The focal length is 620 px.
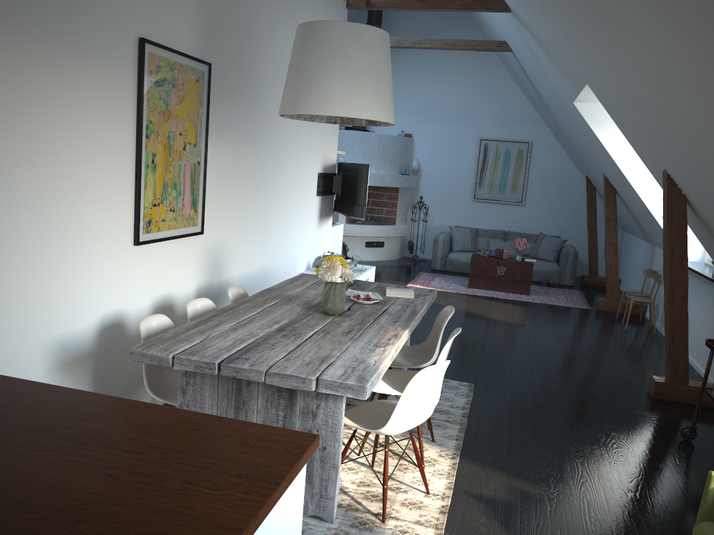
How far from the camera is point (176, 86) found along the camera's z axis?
386 centimetres

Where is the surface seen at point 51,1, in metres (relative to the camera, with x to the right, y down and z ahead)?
(-1.39, -1.21, 2.82)

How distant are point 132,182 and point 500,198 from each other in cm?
906

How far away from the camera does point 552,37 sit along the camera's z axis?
18.4ft

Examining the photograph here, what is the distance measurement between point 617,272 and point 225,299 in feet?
18.9

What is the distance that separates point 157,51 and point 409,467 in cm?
283

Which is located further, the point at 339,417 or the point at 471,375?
the point at 471,375

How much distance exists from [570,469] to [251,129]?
3.45 metres

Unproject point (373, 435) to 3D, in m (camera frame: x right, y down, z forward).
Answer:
(0.10, 1.08, 3.95)

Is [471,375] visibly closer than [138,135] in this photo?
No

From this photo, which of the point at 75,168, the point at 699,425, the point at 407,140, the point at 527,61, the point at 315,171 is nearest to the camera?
the point at 75,168

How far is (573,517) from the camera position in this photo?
3.19 meters

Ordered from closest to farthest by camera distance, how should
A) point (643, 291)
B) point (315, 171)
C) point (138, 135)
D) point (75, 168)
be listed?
1. point (75, 168)
2. point (138, 135)
3. point (315, 171)
4. point (643, 291)

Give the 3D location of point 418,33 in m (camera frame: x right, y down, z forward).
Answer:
(1.15, -4.42, 11.66)

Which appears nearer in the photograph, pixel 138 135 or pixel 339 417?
pixel 339 417

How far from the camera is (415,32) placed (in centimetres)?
1167

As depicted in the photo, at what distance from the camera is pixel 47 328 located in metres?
3.04

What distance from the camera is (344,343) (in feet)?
10.5

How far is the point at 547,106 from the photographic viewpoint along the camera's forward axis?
9.34m

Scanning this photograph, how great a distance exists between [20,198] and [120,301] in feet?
3.21

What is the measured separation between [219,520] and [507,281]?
8.33 metres

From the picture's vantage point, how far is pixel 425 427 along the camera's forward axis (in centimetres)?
415

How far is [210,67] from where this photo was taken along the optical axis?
4.22m
